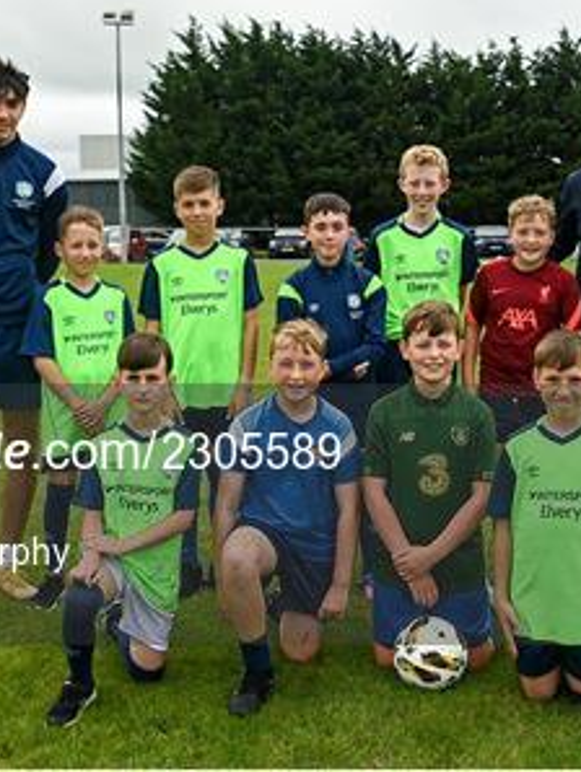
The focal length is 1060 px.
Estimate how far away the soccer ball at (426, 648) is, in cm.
372.9
